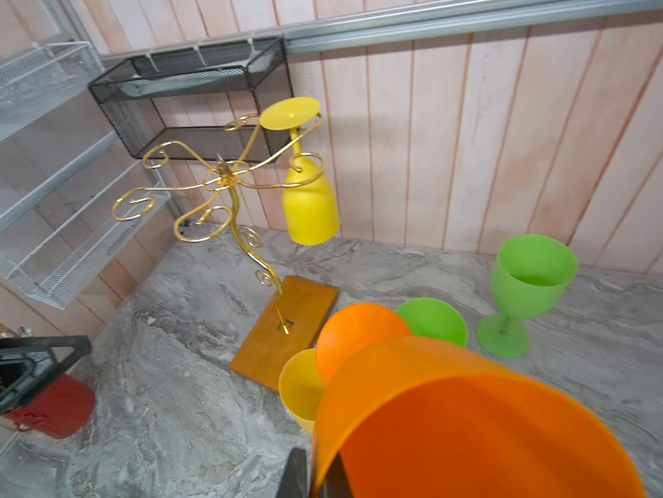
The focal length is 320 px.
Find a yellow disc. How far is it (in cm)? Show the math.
Position in the image: (292, 112)
Edges: (259, 120), (320, 107)
Span in the image = √((320 − 259)² + (120 − 107)²) = 62 px
Physical span ≈ 7.5 cm
Depth = focal length × physical span ÷ span in the image = 320 × 7.5 ÷ 62 = 38.7 cm
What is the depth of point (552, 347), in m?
0.490
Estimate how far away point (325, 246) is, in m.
0.739
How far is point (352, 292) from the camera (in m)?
0.639
